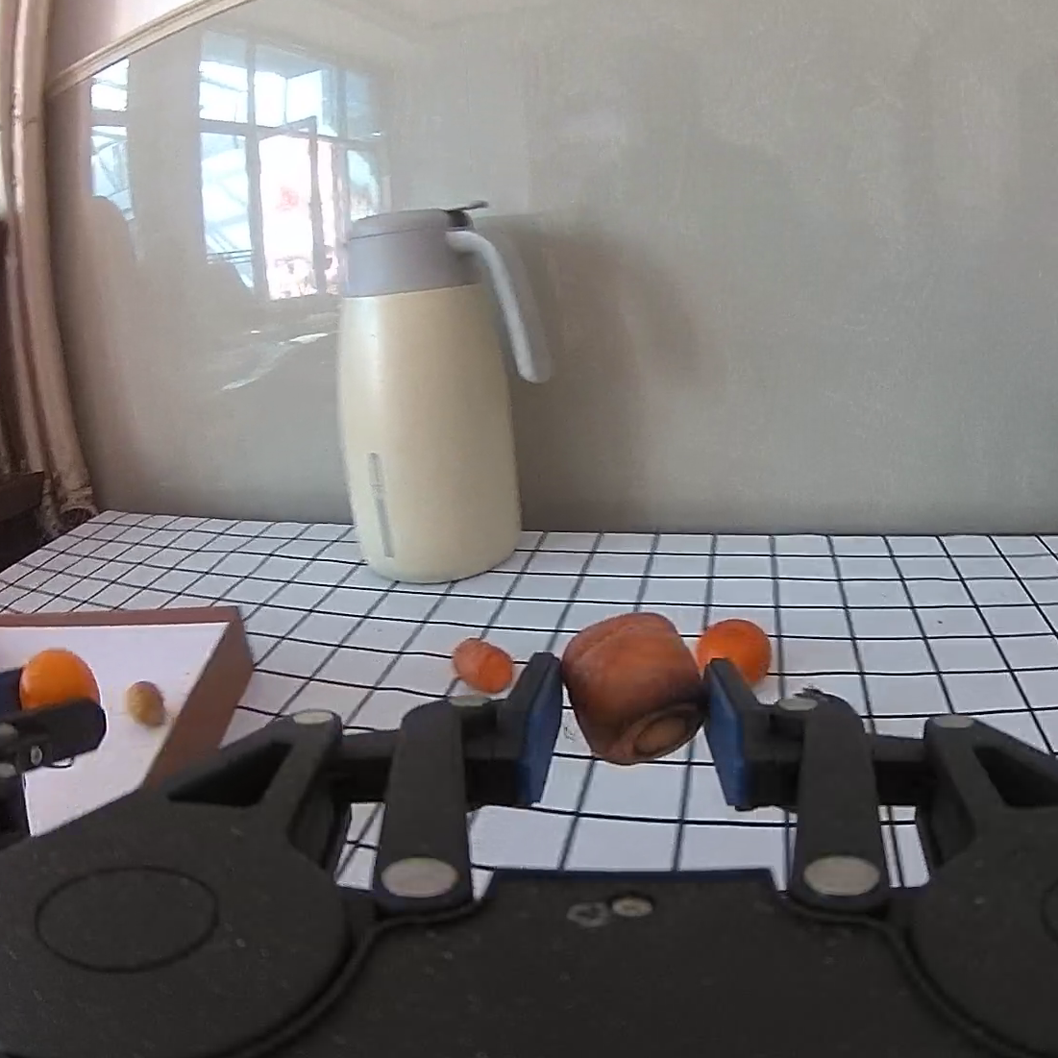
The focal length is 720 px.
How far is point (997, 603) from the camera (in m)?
0.468
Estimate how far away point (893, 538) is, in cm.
58.0
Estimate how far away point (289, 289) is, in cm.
62.9
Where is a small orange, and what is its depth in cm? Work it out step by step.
Pixel: (733, 638)
Opposite edges: (699, 637), (770, 659)
Size in the image = sqrt((770 - 699)**2 + (659 - 637)**2) = 74 px
Physical size ~ 4.2 cm
Distance = focal length * physical size / size in the image = 720 * 4.2 / 74 = 40.9 cm
